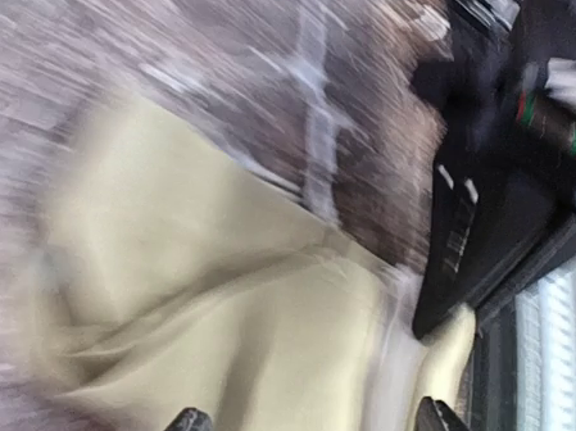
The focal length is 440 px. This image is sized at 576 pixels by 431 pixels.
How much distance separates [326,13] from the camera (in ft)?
0.784

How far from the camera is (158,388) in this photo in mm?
124

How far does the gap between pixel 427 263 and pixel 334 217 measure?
0.045 metres

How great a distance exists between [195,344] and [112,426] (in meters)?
0.038

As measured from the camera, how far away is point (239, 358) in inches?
5.46

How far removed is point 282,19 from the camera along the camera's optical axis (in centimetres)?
21.6

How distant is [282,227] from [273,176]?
24 mm

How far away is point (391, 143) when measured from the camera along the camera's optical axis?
228 millimetres

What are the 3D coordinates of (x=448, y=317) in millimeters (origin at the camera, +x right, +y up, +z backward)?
(59, -38, -153)

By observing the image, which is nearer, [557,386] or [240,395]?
[240,395]

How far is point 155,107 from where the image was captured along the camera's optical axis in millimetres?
161

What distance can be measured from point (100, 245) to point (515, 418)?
229mm

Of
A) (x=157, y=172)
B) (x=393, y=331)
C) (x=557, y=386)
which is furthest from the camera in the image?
(x=557, y=386)

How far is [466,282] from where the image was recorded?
0.472ft

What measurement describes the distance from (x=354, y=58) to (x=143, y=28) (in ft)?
0.397

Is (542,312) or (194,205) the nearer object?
(194,205)

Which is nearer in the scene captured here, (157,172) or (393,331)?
(157,172)

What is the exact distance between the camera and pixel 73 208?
13.3 cm

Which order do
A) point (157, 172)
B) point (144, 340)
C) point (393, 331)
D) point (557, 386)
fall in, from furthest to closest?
point (557, 386) → point (393, 331) → point (157, 172) → point (144, 340)

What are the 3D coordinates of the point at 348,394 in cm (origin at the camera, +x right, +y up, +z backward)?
(2.2, -6.6, -15.2)

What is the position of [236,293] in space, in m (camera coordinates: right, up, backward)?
(-0.017, -0.026, -0.146)

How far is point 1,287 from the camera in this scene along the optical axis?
11.3cm

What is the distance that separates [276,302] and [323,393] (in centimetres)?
3.7
